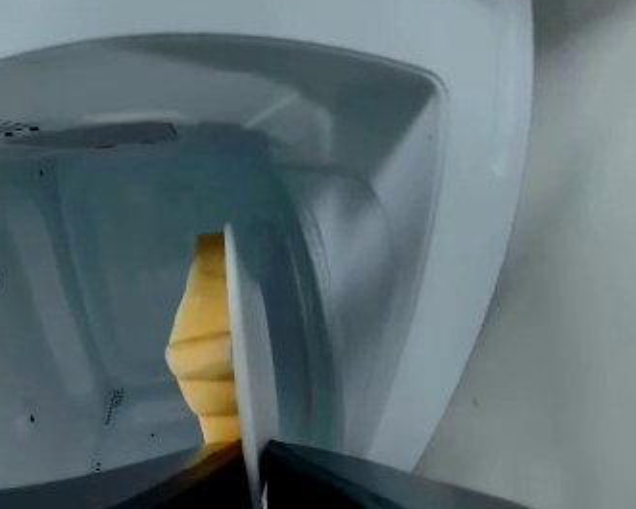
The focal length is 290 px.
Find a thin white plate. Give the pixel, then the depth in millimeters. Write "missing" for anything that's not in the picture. (x=243, y=342), 91mm
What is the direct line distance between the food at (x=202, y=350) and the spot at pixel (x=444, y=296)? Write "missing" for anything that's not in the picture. roughly 77mm
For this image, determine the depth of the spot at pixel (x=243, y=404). About 86mm.
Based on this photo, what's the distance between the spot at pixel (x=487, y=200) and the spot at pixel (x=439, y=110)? Somewhere around 24mm.
